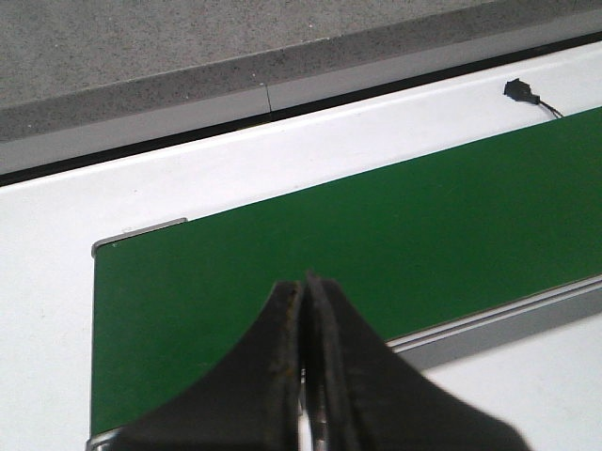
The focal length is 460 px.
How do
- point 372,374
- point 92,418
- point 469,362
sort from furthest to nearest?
point 469,362 → point 92,418 → point 372,374

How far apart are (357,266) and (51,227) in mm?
338

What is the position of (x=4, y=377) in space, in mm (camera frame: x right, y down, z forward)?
(-245, 142, 382)

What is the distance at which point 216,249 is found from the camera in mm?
363

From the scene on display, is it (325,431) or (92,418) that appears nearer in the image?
(325,431)

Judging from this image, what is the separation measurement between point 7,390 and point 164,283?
0.535 feet

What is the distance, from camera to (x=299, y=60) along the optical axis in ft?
1.69

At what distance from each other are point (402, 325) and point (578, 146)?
0.23 m

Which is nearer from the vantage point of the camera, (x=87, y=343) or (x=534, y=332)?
(x=534, y=332)

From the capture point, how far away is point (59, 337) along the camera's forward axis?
40.1 centimetres

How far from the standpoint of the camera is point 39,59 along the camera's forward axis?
52.7 centimetres

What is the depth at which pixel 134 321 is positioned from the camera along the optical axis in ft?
1.08

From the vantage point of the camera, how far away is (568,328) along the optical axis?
0.36 metres

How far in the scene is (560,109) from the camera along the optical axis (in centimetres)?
52.8

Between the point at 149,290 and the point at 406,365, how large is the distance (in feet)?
0.99

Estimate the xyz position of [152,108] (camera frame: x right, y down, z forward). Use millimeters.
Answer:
(-166, -107, 516)

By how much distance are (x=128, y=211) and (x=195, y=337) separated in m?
0.22

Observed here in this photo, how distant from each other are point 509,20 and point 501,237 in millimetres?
327

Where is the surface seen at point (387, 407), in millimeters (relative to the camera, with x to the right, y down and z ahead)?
(12, 28, 64)

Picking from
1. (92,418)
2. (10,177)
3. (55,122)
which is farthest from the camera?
(10,177)

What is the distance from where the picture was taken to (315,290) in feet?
0.37

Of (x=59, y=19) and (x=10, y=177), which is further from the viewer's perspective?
(x=59, y=19)

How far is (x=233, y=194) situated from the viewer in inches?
19.45
